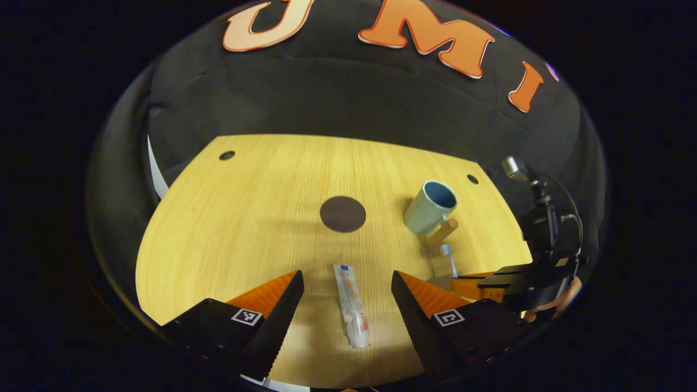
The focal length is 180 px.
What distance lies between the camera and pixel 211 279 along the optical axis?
19.4 cm

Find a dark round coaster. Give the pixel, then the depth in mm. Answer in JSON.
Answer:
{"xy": [342, 214], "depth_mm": 330}

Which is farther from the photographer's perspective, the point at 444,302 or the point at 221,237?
the point at 221,237

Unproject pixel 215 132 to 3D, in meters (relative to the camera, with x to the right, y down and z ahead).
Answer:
(-0.488, -0.283, 0.457)

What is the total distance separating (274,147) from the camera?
465 millimetres

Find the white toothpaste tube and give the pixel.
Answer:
(352, 305)

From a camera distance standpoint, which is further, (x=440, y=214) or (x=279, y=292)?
(x=440, y=214)

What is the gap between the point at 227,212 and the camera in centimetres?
29.5

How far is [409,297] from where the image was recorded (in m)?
0.097

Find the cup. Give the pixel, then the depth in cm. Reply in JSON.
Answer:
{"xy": [430, 207], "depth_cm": 26.0}

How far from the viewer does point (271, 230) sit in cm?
28.5

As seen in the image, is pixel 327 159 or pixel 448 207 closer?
pixel 448 207

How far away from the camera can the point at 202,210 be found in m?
0.283

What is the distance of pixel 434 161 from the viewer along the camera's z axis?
1.721 ft

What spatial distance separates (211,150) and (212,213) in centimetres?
31.4

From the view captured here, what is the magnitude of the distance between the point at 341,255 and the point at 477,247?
1.025ft

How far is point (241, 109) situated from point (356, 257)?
582 mm

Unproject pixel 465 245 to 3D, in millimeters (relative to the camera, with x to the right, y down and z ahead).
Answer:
(259, 115, 308)

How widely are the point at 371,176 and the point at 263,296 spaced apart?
378 mm

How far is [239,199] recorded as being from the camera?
322mm
